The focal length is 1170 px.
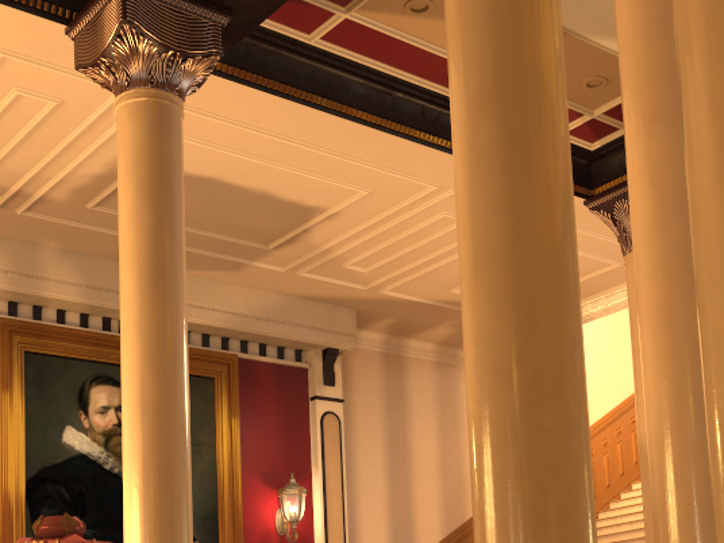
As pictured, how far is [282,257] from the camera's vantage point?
11646 mm

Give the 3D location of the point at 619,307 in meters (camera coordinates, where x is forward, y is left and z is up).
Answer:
(13.00, -2.81, -0.38)

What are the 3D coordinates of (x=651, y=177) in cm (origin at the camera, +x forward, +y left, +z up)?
(406, -96, 31)

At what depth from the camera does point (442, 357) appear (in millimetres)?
14632

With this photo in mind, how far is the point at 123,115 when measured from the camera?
22.0 feet

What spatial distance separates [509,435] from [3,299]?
8.74 m

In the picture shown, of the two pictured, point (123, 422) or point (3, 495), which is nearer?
point (123, 422)

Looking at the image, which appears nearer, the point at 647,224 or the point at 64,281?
the point at 647,224

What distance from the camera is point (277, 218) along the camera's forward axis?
35.3 feet

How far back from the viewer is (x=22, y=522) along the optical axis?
10498 millimetres

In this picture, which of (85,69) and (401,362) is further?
(401,362)

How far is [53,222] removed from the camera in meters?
10.7

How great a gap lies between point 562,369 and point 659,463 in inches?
29.2

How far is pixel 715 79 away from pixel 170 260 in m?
4.03

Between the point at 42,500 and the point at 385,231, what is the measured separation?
395 cm

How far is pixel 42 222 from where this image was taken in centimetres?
1064

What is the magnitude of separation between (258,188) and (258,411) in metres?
3.11

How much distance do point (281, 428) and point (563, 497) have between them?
31.5 ft

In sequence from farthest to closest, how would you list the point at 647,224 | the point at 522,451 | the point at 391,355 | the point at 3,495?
the point at 391,355 → the point at 3,495 → the point at 647,224 → the point at 522,451

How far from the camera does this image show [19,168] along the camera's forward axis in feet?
31.7

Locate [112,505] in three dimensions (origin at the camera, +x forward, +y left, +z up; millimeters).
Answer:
(11083, 2347, -2194)

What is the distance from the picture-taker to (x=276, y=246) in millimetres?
11298

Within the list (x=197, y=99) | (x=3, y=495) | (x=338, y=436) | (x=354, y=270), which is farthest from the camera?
(x=338, y=436)
